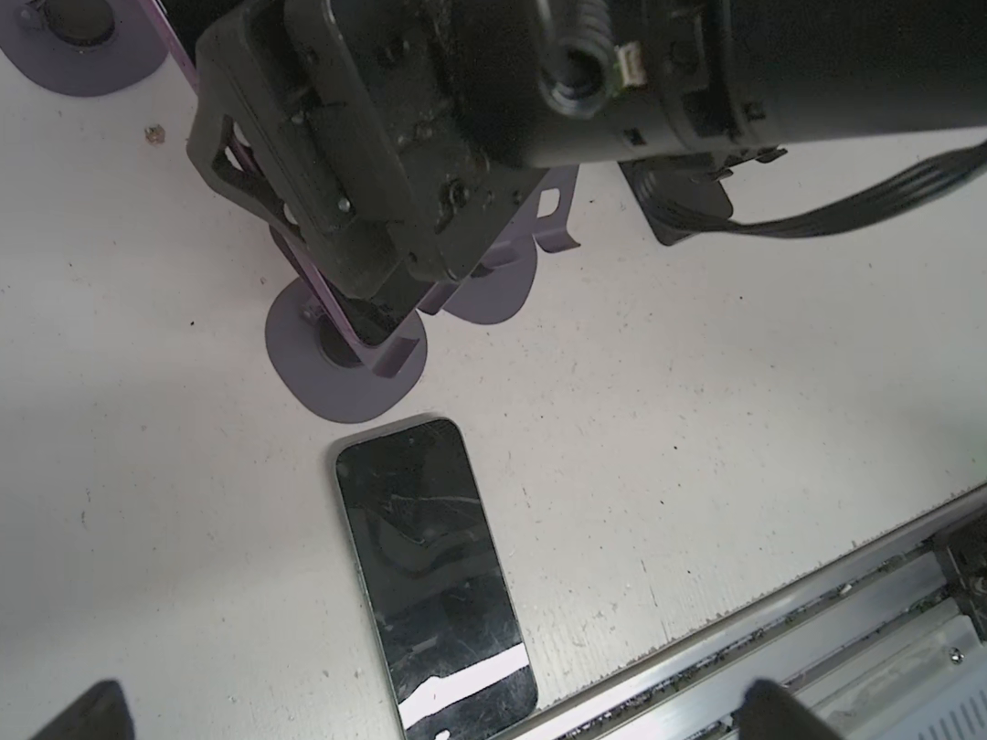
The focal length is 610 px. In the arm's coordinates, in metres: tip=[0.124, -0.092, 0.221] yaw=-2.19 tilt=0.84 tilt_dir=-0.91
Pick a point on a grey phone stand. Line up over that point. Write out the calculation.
Grey phone stand: pixel (338, 380)
Going straight down, the gripper lands at: (270, 614)
Offset right in the picture ≈ 0.028 m
Offset up in the picture ≈ 0.107 m
Picture right, in the arm's axes = (cos(yaw), sin(yaw)) = (cos(-2.19), sin(-2.19)) = (-0.580, -0.814)
Picture up, in the arm's axes = (-sin(yaw), cos(yaw)) = (0.814, -0.580)
Move = offset right * picture right + offset up * picture up = 0.028 * (-0.580, -0.814) + 0.107 * (0.814, -0.580) = (0.071, -0.085) m
Goal = tip + move = (0.124, -0.092) + (0.071, -0.085) = (0.195, -0.177) m
Distance to move = sqrt(0.071^2 + (-0.085)^2) = 0.111 m
Lined up before moving (within 0.02 m)? 0.111 >= 0.02, so no
